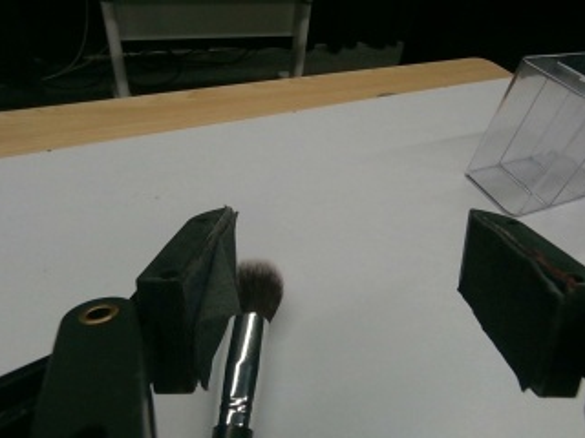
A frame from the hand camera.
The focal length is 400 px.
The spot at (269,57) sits 2.12m from the camera.
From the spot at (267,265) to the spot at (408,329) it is 0.09m.
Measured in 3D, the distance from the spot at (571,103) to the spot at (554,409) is 0.18m.
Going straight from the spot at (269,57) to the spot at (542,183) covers 2.05m.
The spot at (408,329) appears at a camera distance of 0.22m.
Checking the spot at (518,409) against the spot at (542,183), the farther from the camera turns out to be the spot at (542,183).
